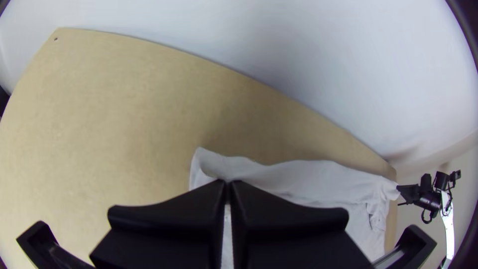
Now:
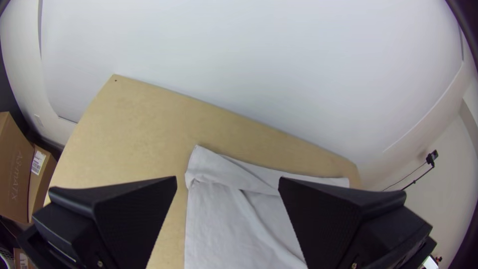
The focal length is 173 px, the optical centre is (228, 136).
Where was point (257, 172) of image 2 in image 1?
hidden
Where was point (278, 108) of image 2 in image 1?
[356, 97]
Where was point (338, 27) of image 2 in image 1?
out of view
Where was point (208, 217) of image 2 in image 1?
out of view
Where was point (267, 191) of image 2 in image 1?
hidden
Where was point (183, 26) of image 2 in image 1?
out of view
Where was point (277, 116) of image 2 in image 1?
[348, 107]
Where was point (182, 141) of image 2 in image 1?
[170, 182]
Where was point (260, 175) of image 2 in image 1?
hidden
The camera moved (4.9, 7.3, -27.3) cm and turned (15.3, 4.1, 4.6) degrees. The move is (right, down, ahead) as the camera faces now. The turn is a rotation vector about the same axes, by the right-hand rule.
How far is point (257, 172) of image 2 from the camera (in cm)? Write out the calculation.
Same point in image 1: hidden, so can't triangulate
Depth ≈ 44.1 cm
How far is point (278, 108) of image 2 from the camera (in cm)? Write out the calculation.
Same point in image 1: (356, 97)
Lens distortion: too large to triangulate
Depth ≈ 55.0 cm
